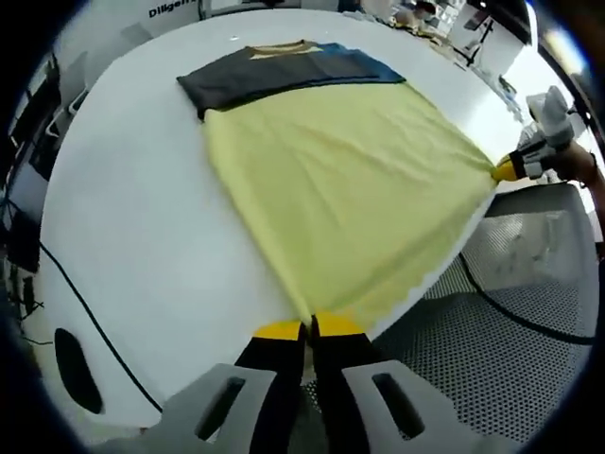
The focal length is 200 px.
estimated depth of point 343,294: 13.2 centimeters
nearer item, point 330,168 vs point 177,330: Point 177,330
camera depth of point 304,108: 19.2 centimeters
